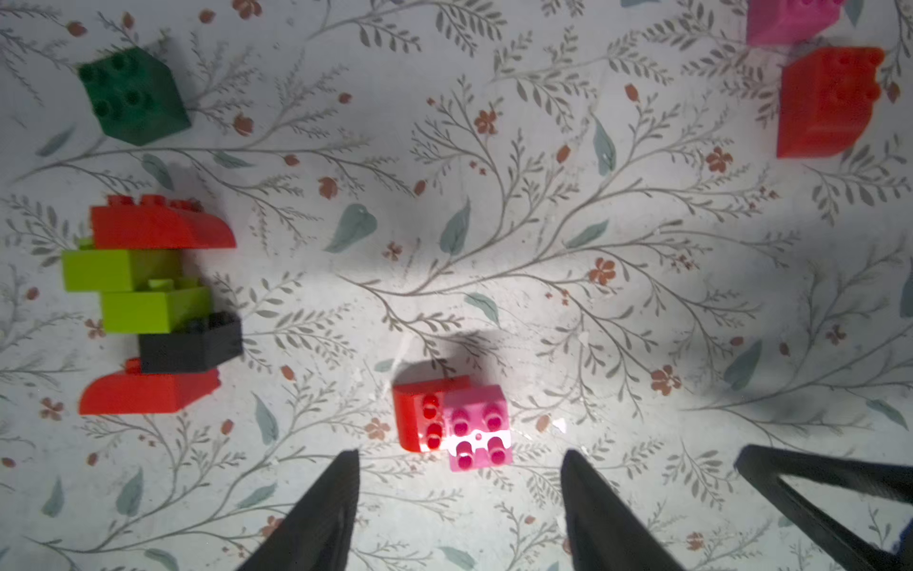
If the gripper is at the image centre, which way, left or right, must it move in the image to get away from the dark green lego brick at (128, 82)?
right
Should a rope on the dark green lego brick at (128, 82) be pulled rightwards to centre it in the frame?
yes
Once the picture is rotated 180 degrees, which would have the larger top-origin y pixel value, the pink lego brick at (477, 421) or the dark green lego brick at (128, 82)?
the dark green lego brick
